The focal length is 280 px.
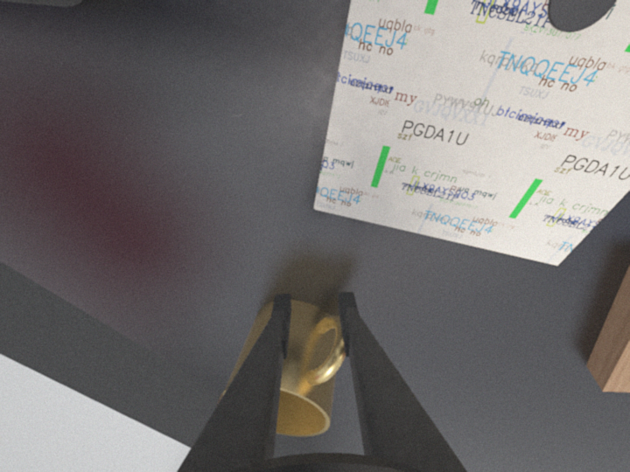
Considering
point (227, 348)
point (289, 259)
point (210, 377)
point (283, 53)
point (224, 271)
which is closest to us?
point (283, 53)

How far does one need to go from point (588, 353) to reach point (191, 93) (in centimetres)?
34.7

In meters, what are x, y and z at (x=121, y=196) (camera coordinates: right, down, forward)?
(-0.150, -0.031, 0.214)

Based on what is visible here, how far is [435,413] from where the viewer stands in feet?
1.061

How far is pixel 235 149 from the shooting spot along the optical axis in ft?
0.575

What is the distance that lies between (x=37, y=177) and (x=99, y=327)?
101.15 inches

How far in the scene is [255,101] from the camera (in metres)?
0.156

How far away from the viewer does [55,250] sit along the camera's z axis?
27.0cm

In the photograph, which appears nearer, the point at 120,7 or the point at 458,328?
the point at 120,7

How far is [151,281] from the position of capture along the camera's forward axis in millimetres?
272

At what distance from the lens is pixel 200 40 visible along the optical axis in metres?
0.143

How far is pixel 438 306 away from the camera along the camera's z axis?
0.223m

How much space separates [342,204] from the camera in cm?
15.7

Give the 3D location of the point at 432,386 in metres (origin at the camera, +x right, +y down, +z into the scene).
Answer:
(0.123, 0.158, 0.291)

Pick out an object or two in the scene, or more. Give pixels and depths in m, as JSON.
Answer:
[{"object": "mug", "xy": [301, 366], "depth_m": 0.204}, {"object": "book", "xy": [479, 123], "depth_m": 0.122}]

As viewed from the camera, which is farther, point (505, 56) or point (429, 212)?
point (429, 212)

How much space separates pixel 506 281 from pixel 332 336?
140 millimetres

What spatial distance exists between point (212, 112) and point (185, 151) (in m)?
0.035
